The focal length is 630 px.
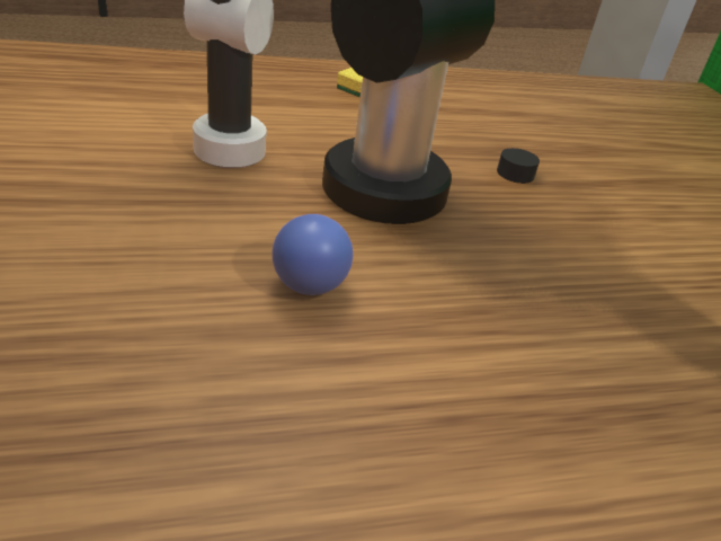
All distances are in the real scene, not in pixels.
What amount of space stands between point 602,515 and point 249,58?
20.40 inches

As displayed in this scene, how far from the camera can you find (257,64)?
95.0cm

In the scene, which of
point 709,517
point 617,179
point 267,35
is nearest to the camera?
point 709,517

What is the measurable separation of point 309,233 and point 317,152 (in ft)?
0.90

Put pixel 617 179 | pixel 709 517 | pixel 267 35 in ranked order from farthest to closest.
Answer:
pixel 617 179 → pixel 267 35 → pixel 709 517

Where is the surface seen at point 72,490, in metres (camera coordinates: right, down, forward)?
(-0.165, 0.127, 0.368)

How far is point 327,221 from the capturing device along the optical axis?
508 millimetres

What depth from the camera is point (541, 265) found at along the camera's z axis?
0.61 m

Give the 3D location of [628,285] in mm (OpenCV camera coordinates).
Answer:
(258, 15, 605)

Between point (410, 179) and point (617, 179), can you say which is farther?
point (617, 179)

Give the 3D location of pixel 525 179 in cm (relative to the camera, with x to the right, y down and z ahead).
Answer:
(19.6, -10.8, 74.7)

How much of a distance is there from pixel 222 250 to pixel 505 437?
29.3 cm

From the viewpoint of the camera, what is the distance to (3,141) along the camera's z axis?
0.68 metres

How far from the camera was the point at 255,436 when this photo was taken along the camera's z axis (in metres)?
0.41

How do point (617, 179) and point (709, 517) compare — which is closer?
point (709, 517)

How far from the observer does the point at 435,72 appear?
0.58 metres

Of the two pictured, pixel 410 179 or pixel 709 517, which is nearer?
pixel 709 517

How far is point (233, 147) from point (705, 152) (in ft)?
2.21

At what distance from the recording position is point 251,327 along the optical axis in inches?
19.48

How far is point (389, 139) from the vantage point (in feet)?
2.01

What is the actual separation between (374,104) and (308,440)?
330 mm

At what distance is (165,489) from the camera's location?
37.6 cm

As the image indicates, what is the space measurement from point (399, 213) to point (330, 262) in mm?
155
